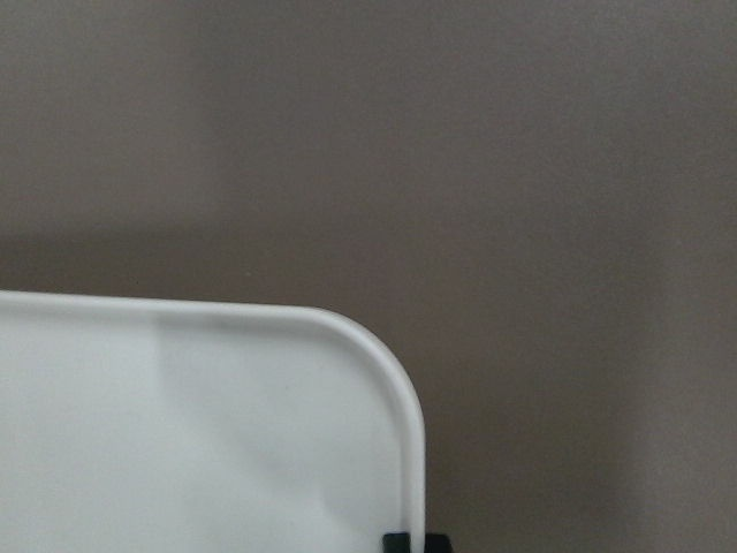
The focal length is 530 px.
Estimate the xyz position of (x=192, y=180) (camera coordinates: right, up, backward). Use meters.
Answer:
(-0.073, 0.039, -0.221)

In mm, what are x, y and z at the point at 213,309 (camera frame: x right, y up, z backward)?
(-62, -14, -211)

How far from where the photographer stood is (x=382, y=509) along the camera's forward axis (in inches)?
7.38

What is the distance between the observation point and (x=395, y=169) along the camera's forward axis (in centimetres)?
20.1

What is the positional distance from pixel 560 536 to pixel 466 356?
0.241 feet

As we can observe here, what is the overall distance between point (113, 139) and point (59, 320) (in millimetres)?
80

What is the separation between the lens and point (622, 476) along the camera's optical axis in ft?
0.617

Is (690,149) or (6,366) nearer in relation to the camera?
(690,149)

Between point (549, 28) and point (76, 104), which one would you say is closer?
point (549, 28)

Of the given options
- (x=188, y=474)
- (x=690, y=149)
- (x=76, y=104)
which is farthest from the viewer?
(x=76, y=104)

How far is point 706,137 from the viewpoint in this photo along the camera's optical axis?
0.177 m

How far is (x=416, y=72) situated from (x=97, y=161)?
14.2 centimetres

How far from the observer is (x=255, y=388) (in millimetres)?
201

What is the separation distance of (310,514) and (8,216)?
0.191 meters

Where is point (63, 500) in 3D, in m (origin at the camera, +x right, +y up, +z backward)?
(-0.120, -0.089, -0.208)

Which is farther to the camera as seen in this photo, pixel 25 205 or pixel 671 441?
pixel 25 205

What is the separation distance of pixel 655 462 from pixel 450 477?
72 millimetres

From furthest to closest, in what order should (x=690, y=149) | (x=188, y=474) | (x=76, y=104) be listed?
(x=76, y=104)
(x=188, y=474)
(x=690, y=149)

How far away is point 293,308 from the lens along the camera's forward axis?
207 mm

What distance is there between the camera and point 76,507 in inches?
8.14

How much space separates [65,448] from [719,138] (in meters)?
0.265

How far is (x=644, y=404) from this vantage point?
0.185 meters

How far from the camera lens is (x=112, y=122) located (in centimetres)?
22.8
